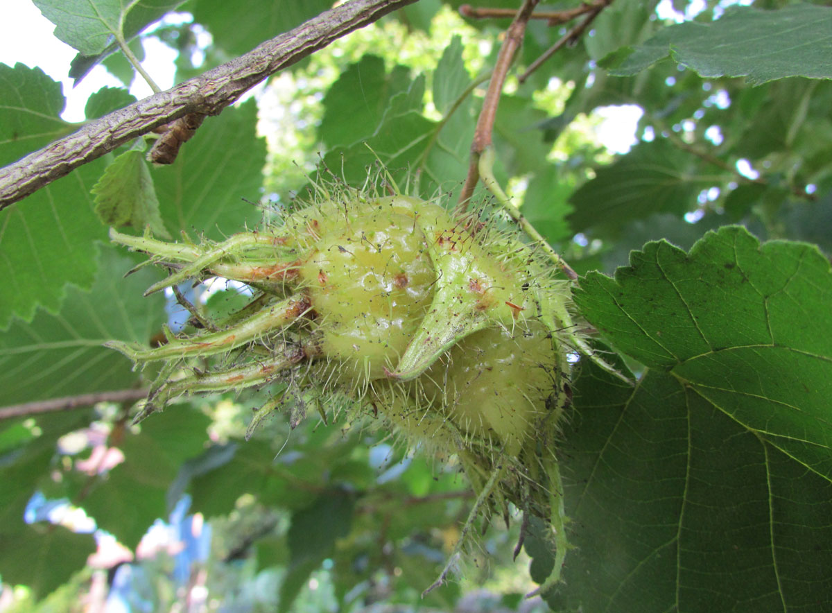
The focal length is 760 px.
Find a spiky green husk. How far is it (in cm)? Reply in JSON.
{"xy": [394, 331], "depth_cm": 9.5}
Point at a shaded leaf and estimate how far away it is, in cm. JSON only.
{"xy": [638, 187], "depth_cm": 21.6}
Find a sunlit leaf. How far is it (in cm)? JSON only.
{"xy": [215, 176], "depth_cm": 15.4}
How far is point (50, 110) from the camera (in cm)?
12.6
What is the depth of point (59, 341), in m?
0.168
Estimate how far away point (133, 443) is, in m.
0.211
